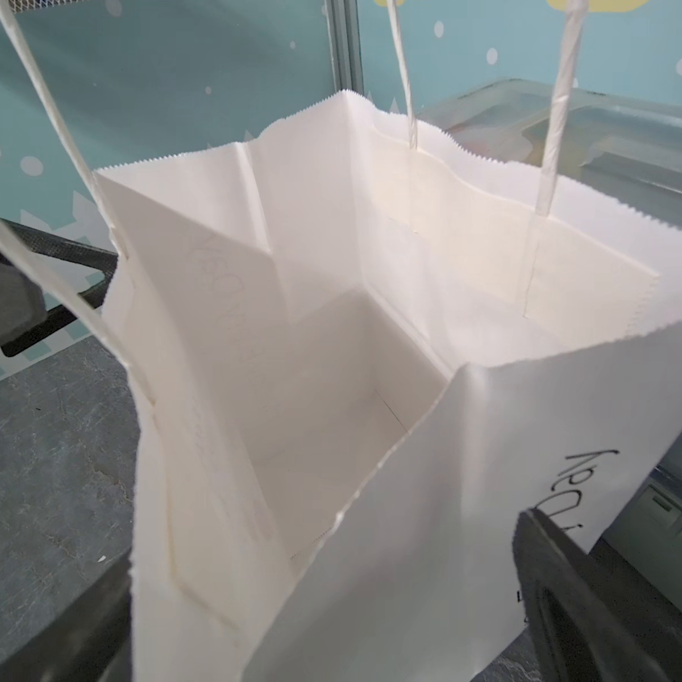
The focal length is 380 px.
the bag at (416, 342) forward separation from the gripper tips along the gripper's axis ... 6 in
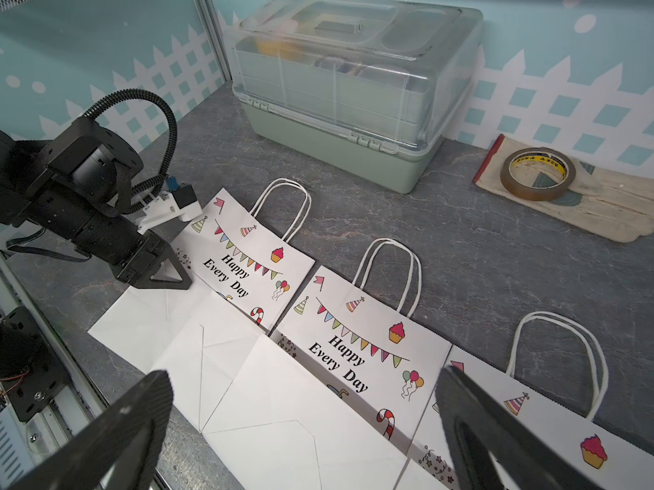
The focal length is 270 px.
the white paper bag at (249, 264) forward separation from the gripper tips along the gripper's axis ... 14 in
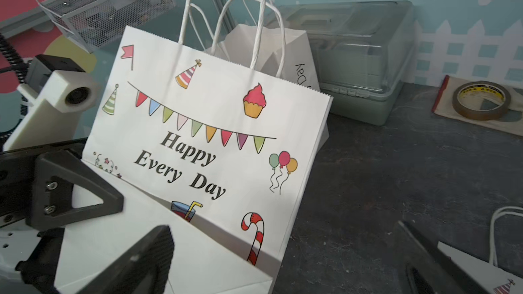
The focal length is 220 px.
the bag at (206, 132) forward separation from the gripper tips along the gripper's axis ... 4 in
